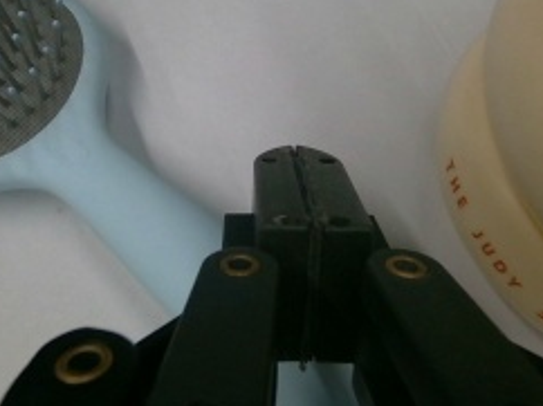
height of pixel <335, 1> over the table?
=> 0cm
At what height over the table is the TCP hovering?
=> 3cm
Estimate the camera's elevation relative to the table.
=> 13cm
